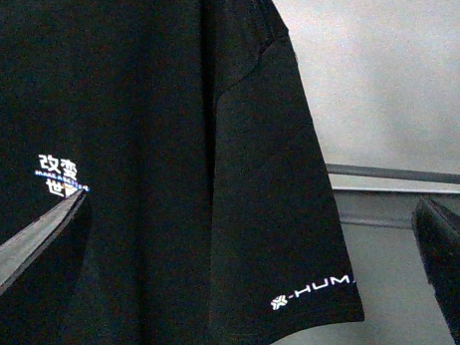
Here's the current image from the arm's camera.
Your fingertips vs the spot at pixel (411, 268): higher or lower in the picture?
higher
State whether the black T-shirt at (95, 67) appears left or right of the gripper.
left
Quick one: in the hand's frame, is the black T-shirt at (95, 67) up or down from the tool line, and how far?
2.1 centimetres down
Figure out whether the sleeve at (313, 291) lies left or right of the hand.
right
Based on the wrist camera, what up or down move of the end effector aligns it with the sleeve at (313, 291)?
17.1 centimetres down
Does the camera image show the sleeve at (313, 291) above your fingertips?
no
